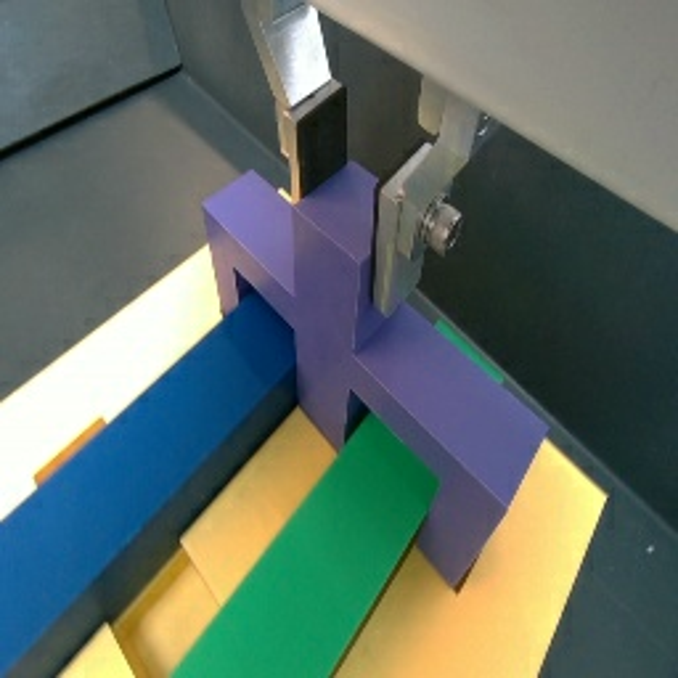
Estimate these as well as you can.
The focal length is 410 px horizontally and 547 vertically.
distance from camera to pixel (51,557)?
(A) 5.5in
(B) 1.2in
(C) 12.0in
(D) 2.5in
A
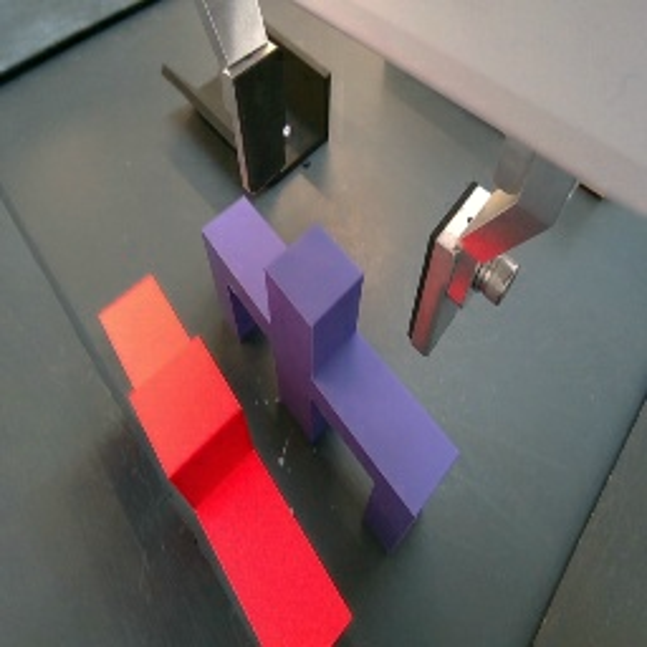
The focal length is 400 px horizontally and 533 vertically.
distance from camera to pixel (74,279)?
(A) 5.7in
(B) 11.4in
B
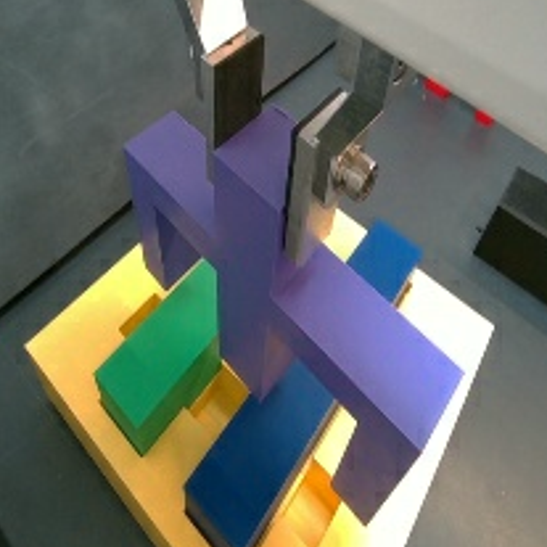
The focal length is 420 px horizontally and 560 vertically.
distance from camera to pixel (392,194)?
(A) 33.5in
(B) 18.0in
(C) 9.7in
B
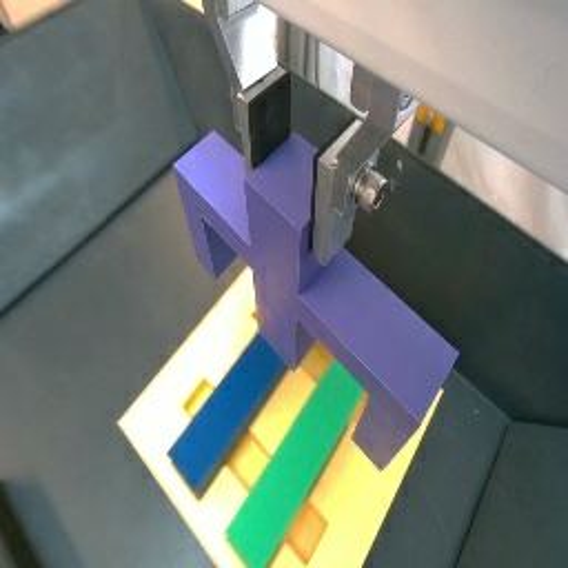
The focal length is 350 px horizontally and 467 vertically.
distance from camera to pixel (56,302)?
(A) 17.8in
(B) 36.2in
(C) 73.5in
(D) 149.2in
A
